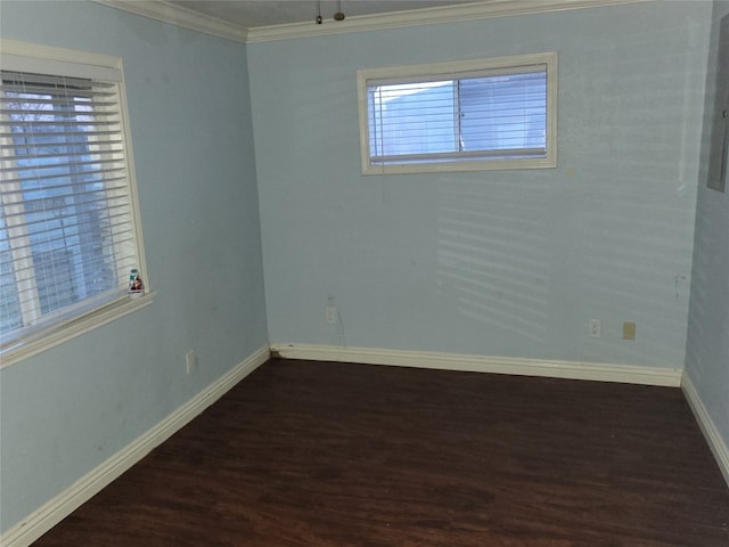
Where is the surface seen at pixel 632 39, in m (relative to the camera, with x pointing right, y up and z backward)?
(1.46, 1.28, -3.31)

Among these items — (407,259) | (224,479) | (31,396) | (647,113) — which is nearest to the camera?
(31,396)

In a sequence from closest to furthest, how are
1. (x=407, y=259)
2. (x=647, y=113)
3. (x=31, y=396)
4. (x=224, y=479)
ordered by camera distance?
(x=31, y=396) → (x=224, y=479) → (x=647, y=113) → (x=407, y=259)

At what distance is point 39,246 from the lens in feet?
8.18

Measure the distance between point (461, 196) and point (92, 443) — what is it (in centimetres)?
245

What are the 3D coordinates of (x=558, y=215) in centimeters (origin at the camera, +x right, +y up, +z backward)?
(116, 34, -363)

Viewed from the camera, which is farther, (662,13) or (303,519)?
(662,13)

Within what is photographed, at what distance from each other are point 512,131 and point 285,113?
147 cm

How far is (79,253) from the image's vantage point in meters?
2.72

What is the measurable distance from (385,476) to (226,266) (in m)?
1.71

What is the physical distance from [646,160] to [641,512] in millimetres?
1923

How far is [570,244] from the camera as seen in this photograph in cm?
365

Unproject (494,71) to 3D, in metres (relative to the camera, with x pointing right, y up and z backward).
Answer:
(0.77, 1.19, -3.58)

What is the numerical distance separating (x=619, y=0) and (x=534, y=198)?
115 centimetres

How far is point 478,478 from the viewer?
2.76m

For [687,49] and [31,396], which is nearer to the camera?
[31,396]

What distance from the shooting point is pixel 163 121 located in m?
3.19

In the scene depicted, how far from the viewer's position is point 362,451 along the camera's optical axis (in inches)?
119

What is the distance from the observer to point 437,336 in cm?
403

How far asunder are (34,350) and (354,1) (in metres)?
2.34

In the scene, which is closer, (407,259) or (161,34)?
(161,34)

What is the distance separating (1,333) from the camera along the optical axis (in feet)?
7.64

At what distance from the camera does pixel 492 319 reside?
388 cm
